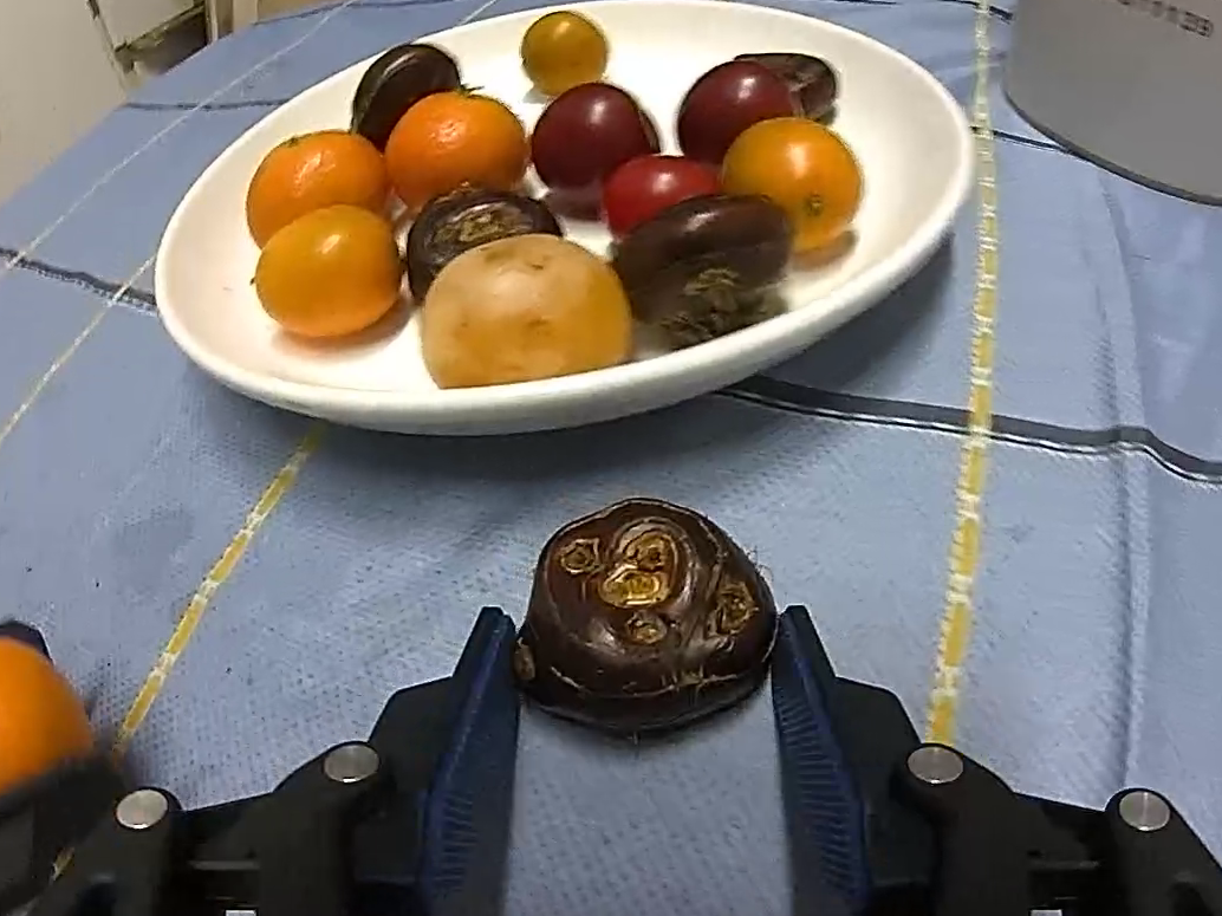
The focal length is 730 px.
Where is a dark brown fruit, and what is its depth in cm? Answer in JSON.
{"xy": [651, 616], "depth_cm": 11.1}
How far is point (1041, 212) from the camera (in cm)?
21.5
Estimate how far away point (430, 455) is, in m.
0.17
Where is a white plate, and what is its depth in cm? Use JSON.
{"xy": [901, 119], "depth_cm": 21.0}
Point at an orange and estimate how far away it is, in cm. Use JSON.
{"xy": [330, 168], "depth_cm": 18.7}
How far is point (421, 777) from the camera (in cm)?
7.8
